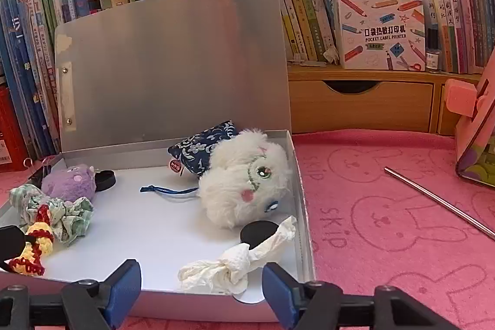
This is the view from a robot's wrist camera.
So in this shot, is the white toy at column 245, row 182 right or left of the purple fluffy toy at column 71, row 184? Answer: right
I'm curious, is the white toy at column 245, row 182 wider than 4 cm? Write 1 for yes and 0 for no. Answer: 1
